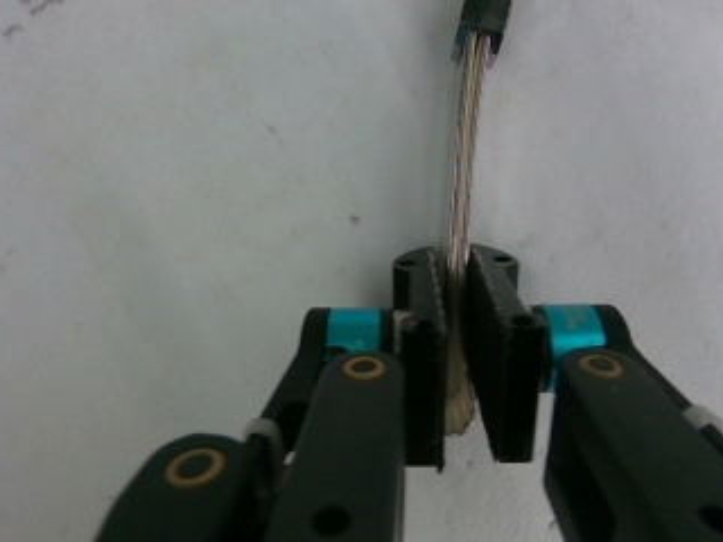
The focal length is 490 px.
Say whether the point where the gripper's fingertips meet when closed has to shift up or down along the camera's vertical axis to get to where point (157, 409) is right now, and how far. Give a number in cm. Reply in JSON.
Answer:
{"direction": "down", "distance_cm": 2.7}

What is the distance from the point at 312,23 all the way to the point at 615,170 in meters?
0.072

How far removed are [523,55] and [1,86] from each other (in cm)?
11.5

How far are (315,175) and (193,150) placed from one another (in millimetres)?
28

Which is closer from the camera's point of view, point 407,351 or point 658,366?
point 407,351

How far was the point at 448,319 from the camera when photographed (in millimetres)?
90

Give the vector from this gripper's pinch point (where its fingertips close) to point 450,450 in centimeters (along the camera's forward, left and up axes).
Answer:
(0.2, -0.3, -3.6)

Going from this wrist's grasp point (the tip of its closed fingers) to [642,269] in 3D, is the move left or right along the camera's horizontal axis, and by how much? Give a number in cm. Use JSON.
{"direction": "right", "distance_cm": 4.4}

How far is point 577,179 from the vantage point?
103 millimetres

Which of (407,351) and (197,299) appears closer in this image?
(407,351)

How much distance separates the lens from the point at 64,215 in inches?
4.60

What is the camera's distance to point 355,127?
107 mm

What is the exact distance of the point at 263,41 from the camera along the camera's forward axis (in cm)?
10.7

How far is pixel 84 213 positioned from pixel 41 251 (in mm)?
14

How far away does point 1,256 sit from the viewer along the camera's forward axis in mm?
120

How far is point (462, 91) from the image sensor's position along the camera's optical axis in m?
0.099

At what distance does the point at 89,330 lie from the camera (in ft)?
0.393

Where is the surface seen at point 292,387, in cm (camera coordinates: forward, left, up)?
(7.1, 1.0, -1.6)

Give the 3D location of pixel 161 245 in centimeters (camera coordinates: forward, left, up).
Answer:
(11.5, 4.5, 0.6)

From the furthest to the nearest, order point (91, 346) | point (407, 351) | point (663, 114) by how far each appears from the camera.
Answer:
point (91, 346) > point (663, 114) > point (407, 351)

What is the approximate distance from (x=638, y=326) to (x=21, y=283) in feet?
0.465

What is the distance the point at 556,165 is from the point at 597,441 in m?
0.067

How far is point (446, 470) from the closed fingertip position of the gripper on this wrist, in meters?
0.041

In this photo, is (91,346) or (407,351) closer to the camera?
(407,351)

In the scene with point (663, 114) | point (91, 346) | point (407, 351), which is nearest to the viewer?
point (407, 351)

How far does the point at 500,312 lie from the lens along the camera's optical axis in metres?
0.072

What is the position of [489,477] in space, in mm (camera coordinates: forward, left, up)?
(113, -30, -49)
